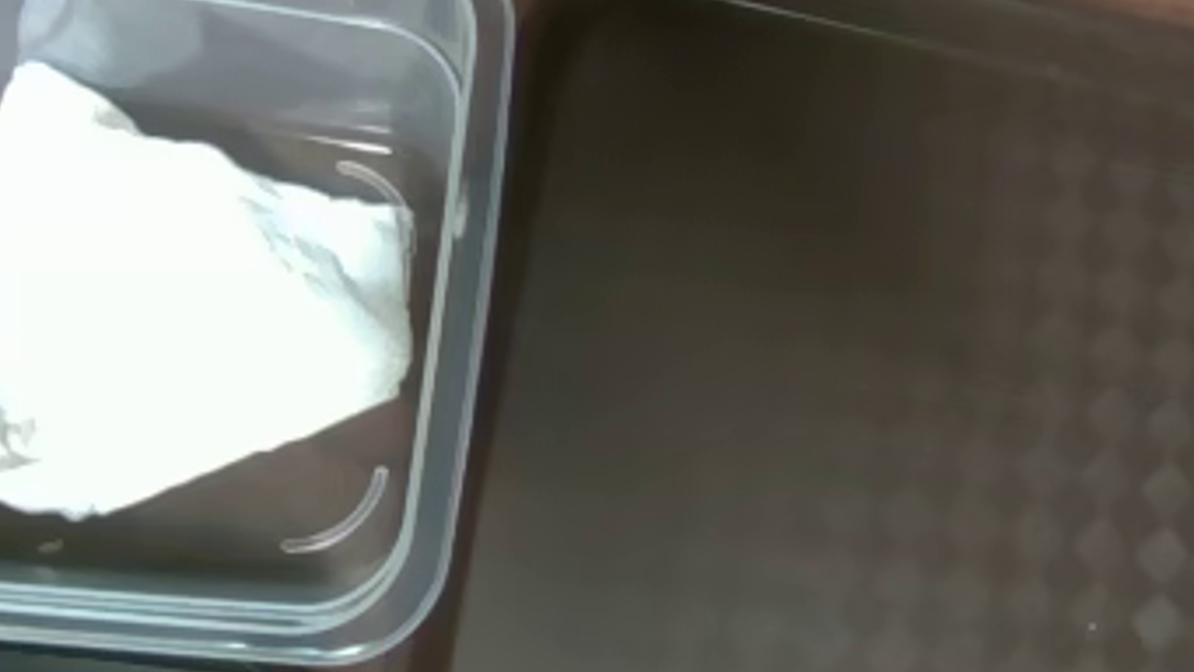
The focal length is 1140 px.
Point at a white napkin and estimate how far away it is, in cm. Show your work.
Position in the image: (155, 327)
Edge pixels: (2, 500), (55, 70)
Size in pixels = √((55 − 2)² + (500 − 70)²) = 433 px
True size ≈ 10.3 cm
Distance = focal length × true size ÷ size in pixels = 1140 × 10.3 ÷ 433 = 27.1 cm
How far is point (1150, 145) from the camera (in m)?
0.323
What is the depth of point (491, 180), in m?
0.200
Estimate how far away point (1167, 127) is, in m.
0.324
